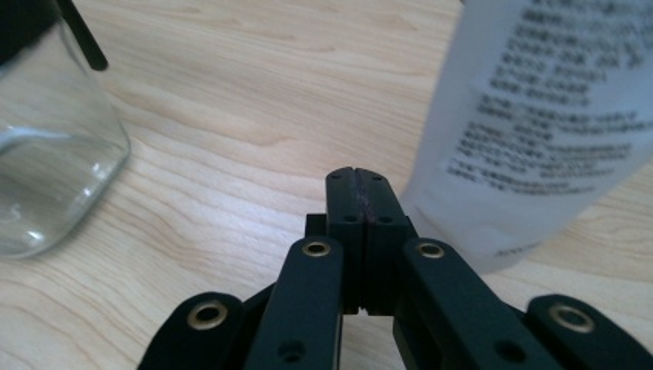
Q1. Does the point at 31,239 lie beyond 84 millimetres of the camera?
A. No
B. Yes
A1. B

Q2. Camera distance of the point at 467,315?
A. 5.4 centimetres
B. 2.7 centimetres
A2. A

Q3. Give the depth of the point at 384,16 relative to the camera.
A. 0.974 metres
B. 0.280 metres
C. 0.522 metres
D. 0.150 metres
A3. B

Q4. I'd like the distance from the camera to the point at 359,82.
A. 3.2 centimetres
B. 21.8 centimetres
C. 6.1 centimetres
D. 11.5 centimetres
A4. B

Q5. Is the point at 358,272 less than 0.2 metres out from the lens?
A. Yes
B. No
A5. A

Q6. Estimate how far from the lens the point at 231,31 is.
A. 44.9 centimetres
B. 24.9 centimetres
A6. B

